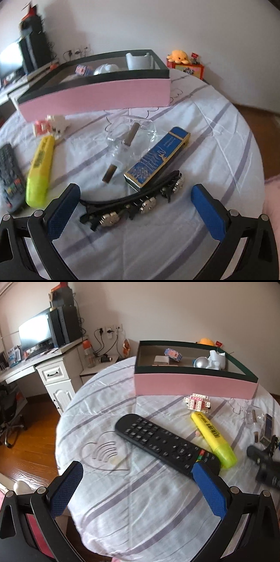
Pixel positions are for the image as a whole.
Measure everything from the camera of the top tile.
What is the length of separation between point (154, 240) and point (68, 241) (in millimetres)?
69

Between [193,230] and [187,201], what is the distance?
26 mm

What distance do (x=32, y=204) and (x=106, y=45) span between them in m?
1.328

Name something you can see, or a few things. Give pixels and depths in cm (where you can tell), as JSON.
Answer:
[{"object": "clear glass dish", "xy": [131, 134]}, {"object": "yellow plush", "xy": [185, 62], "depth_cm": 95.2}]

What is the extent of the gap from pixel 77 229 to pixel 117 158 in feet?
0.235

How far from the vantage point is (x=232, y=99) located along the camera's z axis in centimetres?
141.2

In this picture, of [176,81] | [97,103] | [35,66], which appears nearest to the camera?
[97,103]

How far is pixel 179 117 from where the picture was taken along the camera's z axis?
0.173m

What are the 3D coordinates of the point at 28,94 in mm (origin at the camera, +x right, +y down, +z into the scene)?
(-193, -84, 162)

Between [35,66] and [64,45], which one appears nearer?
[35,66]

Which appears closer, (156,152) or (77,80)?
(156,152)

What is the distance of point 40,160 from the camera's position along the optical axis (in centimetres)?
11.8

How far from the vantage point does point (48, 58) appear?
866 millimetres

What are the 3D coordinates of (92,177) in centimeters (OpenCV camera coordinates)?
(-4.4, 3.5, 11.6)

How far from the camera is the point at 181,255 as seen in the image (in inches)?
2.52

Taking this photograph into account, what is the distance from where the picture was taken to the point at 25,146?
148 millimetres

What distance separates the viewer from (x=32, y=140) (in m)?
0.158

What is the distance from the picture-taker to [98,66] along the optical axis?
33.9 centimetres
